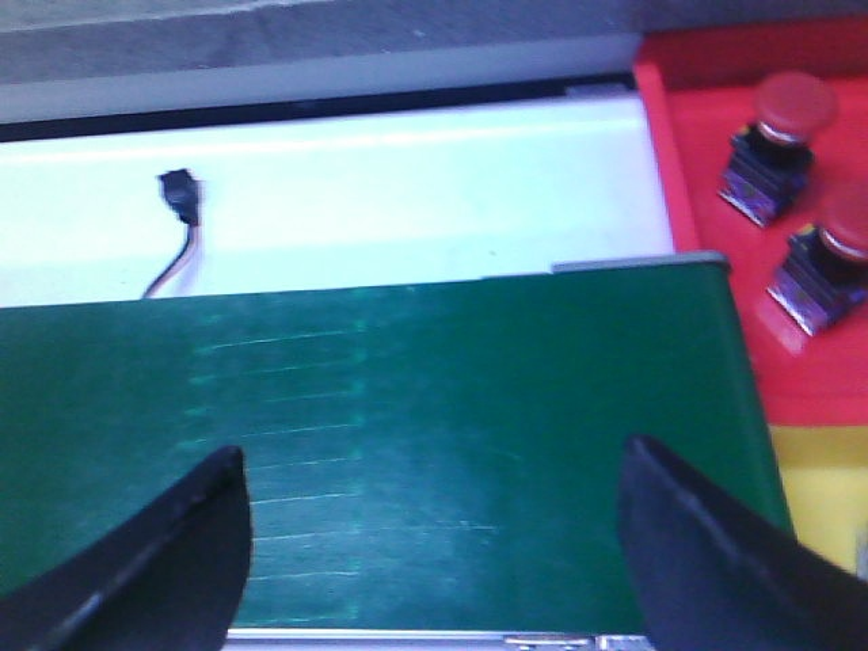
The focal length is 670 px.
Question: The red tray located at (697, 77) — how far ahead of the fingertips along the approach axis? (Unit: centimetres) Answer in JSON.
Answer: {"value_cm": 34.7}

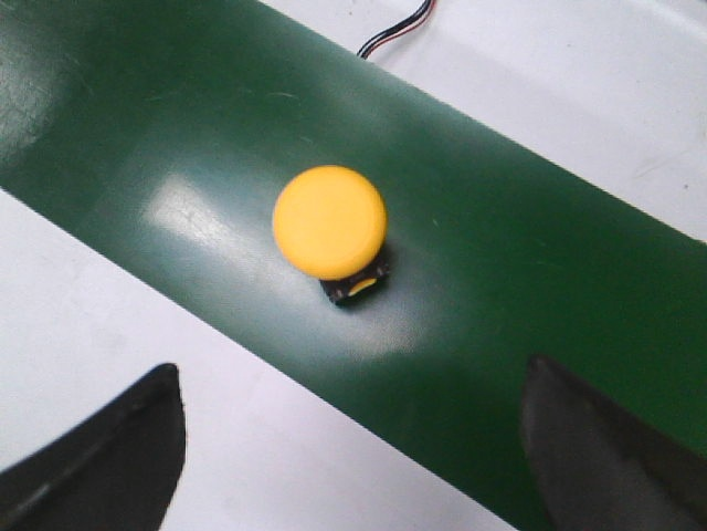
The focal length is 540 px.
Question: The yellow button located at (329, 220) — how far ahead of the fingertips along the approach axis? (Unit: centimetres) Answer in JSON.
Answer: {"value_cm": 6.9}

